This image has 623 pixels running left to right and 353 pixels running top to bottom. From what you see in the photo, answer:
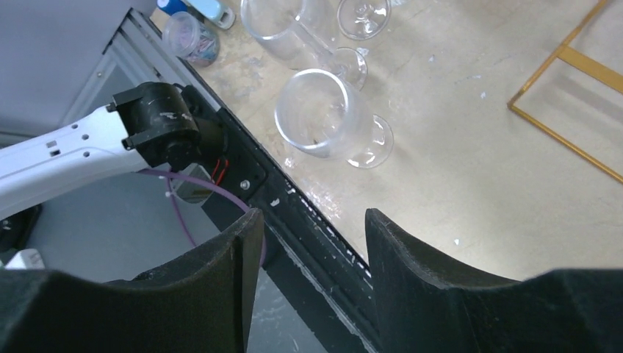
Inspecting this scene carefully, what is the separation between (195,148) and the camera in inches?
14.79

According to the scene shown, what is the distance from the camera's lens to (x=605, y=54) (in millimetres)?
310

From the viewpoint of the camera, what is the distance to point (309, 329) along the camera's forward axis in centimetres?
41.3

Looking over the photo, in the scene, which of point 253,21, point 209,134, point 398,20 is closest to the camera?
point 253,21

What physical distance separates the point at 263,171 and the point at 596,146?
0.37 m

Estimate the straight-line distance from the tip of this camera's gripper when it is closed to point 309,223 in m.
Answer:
0.27

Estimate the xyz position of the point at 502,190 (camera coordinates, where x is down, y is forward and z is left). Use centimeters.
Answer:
(1.0, 34.1, -20.0)

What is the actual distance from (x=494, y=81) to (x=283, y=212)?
29.5cm

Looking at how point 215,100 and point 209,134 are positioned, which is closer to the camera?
point 209,134

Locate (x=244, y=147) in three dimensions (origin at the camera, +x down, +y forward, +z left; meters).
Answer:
(-0.048, 0.450, 0.103)

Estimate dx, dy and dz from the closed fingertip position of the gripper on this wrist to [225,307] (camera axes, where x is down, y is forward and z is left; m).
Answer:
(0.019, -0.063, 0.023)

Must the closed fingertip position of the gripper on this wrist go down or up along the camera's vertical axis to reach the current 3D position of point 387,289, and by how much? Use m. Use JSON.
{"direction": "down", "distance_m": 0.019}

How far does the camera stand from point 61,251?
1.976ft

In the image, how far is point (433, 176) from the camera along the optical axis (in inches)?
14.44

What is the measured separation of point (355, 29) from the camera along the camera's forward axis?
1.317 feet

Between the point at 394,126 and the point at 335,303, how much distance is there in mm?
231

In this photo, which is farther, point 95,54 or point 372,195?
point 95,54

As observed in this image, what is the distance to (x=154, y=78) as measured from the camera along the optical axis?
0.52m

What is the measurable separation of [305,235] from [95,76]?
49.1 cm

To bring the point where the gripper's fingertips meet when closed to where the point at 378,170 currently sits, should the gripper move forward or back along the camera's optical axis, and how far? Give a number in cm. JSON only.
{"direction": "forward", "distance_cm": 24.0}

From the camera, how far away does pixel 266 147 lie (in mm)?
448

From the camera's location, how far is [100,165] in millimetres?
319

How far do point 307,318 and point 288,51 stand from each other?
322mm

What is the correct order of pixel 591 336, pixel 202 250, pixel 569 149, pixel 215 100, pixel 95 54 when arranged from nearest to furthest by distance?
1. pixel 591 336
2. pixel 202 250
3. pixel 569 149
4. pixel 215 100
5. pixel 95 54

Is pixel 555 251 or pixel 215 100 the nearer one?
pixel 555 251

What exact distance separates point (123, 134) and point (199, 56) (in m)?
0.20

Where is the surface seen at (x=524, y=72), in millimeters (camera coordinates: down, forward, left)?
(-116, 334, -220)
